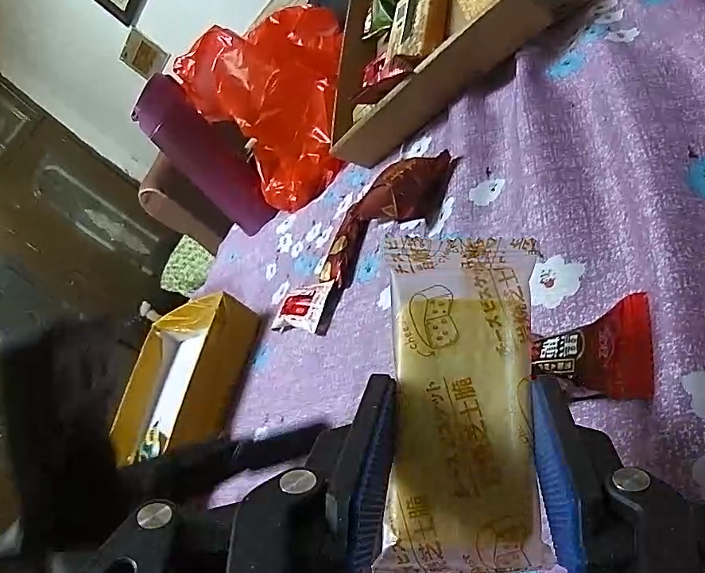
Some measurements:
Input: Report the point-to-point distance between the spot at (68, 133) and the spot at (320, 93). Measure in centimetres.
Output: 360.4
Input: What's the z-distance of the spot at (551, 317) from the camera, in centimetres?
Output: 17.6
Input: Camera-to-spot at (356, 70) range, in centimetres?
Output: 44.6
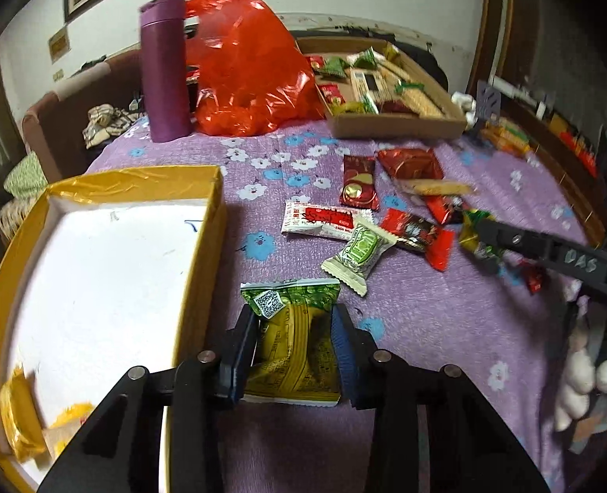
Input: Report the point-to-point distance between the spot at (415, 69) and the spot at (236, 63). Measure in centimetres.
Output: 32.3
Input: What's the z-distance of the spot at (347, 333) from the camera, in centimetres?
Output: 9.2
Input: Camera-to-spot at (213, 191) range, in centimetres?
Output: 15.2
